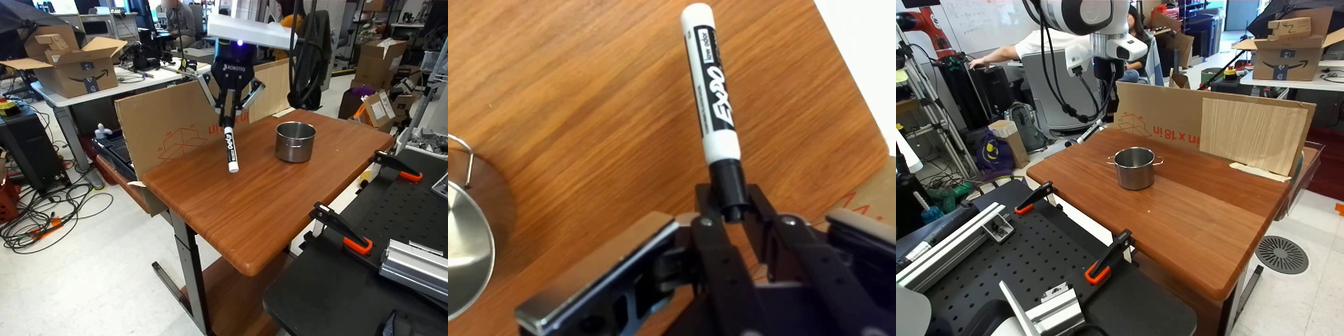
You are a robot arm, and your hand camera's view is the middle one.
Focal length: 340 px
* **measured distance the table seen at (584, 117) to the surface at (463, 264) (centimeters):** 14.4
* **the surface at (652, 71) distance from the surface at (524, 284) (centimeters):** 20.1
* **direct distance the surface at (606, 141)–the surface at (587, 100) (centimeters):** 3.4
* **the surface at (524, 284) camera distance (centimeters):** 28.1
